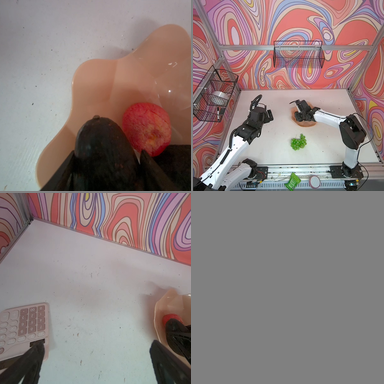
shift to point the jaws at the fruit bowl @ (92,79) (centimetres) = 1 left, 5 up
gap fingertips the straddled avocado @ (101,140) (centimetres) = 3
